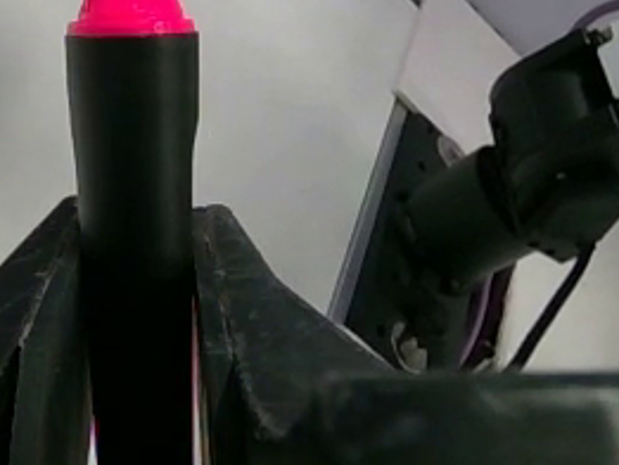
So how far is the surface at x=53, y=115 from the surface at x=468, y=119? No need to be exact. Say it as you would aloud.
three hundred fifty-seven millimetres
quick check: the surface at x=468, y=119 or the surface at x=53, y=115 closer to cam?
the surface at x=53, y=115
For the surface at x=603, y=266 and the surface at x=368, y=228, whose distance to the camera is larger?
the surface at x=603, y=266
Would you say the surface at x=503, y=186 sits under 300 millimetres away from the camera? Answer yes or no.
no
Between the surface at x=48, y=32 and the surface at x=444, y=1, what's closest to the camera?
the surface at x=48, y=32
